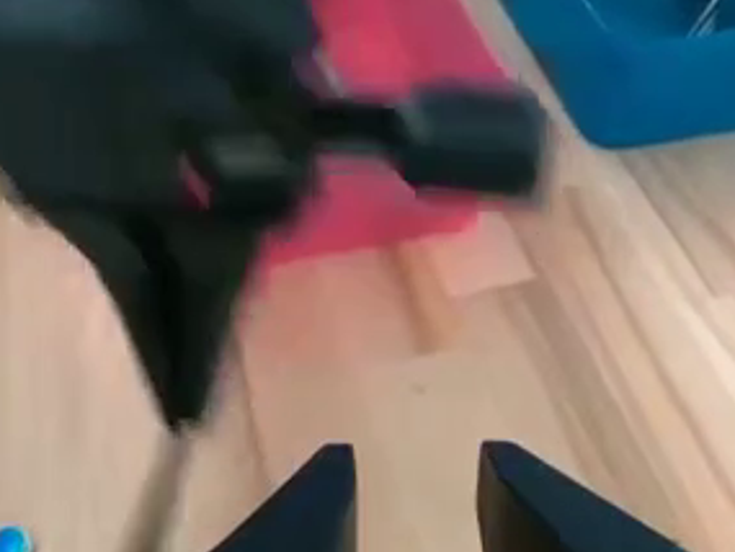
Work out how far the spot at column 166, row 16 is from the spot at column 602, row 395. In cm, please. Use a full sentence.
The actual distance between the spot at column 166, row 16 and the spot at column 602, row 395 is close to 25.0 cm.

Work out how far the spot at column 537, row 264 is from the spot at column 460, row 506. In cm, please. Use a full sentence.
The actual distance between the spot at column 537, row 264 and the spot at column 460, row 506 is close to 12.6 cm.

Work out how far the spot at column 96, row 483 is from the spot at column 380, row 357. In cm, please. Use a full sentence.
The actual distance between the spot at column 96, row 483 and the spot at column 380, row 357 is close to 12.2 cm.

